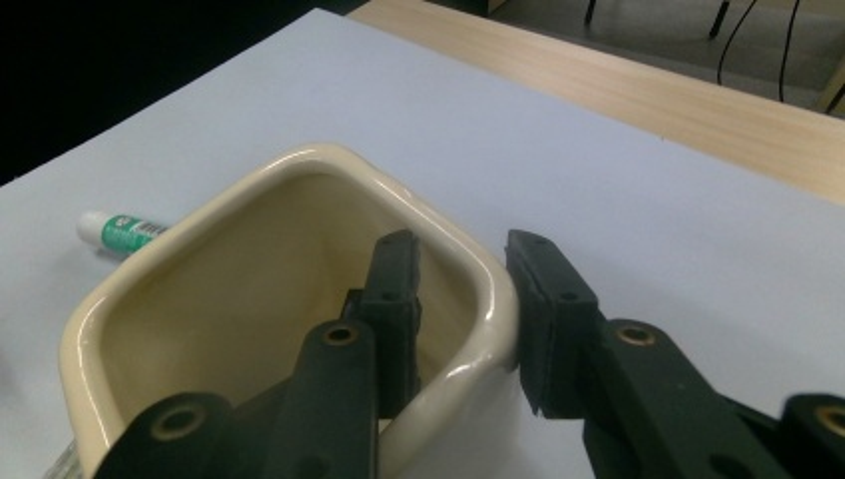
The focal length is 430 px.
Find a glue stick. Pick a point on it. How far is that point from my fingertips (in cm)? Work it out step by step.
Where the fingertips would meet: at (455, 272), depth ≈ 11.2 cm
Glue stick: at (118, 234), depth ≈ 27.0 cm
Forward = object depth - fingertip depth = 27.0 - 11.2 = 15.8 cm
Right of the fingertips ≈ -19.9 cm
Down from the fingertips ≈ -1.2 cm
Distance = √(forward² + right² + down²) = √(15.8² + (-19.9)² + (-1.2)²) = 25.4 cm
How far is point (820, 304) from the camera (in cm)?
19.6
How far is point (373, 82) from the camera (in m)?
0.37
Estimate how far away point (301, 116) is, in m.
0.36
